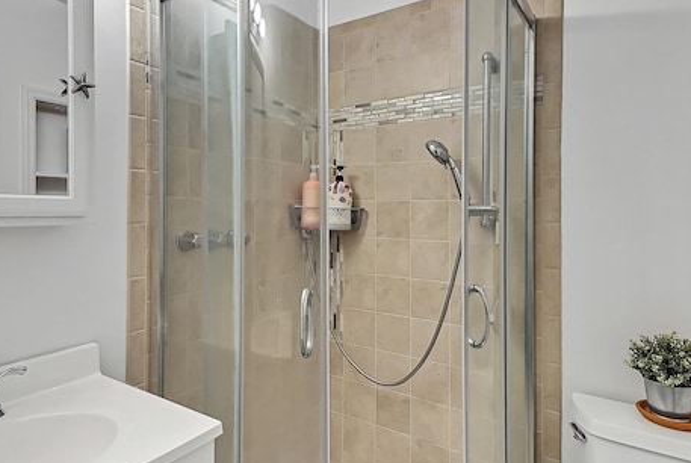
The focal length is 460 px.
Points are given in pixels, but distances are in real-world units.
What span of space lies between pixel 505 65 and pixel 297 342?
1017 mm

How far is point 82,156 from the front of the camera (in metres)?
1.10

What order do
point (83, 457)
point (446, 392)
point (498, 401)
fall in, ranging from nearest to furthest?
point (83, 457) < point (498, 401) < point (446, 392)

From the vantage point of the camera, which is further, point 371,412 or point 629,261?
point 371,412

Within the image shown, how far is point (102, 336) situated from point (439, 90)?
1505 millimetres

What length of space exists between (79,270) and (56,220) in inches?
7.6

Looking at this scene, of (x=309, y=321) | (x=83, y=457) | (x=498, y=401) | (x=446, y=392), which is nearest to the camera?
(x=83, y=457)

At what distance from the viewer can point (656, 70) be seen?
1.45 metres

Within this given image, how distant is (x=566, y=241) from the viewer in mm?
1606

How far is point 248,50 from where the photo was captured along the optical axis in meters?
1.19

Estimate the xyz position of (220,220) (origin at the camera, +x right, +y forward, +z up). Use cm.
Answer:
(-35, 128, 3)

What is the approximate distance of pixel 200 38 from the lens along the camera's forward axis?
1.29m

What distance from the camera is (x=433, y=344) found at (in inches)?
76.9

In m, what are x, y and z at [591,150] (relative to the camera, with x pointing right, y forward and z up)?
(0.80, 1.55, 0.27)

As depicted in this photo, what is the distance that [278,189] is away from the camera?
1.23 m

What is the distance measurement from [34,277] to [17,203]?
229 millimetres

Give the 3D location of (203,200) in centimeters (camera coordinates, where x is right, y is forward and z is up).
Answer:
(-41, 131, 9)

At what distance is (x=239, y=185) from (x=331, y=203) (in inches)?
32.0

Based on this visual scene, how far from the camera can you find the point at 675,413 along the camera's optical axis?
1.34 metres

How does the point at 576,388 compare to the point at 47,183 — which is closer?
the point at 47,183

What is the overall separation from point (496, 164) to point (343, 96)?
0.93 meters

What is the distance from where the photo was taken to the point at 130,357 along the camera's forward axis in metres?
1.36

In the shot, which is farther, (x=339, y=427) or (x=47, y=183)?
(x=339, y=427)
